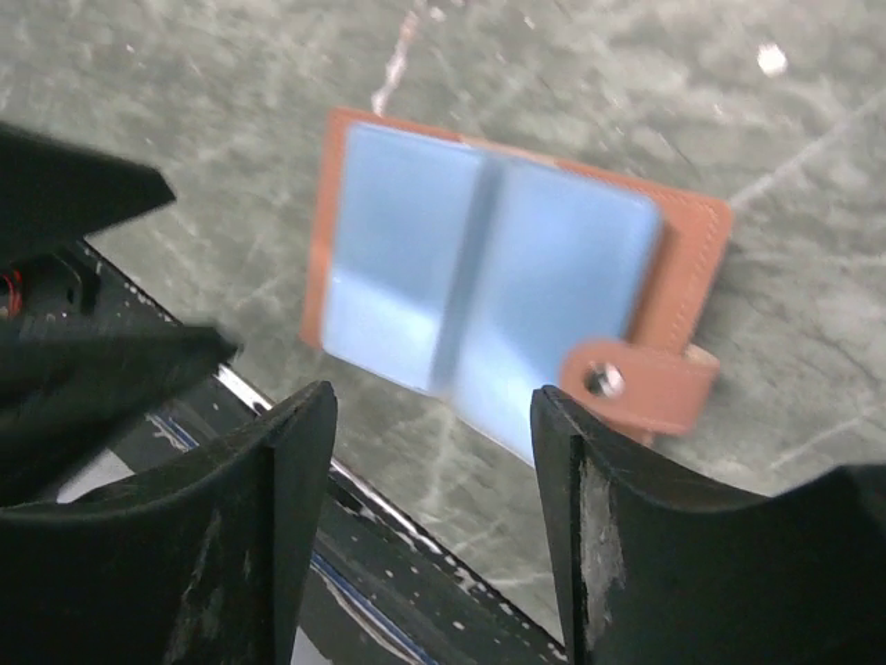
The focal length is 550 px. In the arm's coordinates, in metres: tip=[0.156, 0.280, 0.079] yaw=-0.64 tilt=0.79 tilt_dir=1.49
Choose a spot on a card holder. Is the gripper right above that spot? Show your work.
Card holder: at (481, 273)
Going straight down, the gripper lands at: (509, 347)
Error right in the image: about -0.014 m
Error up in the image: about 0.025 m
Image right, in the arm's axes = (cos(yaw), sin(yaw)) = (cos(-0.64), sin(-0.64)) = (0.802, -0.597)
Image up, in the arm's axes = (-sin(yaw), cos(yaw)) = (0.597, 0.802)
Move = error right * image right + error up * image up = -0.014 * (0.802, -0.597) + 0.025 * (0.597, 0.802) = (0.004, 0.028) m
New position = tip + move = (0.156, 0.280) + (0.004, 0.028) = (0.160, 0.308) m
Length of the move = sqrt(0.004^2 + 0.028^2) = 0.028 m
Lined up (within 0.02 m)? 0.028 >= 0.02, so no
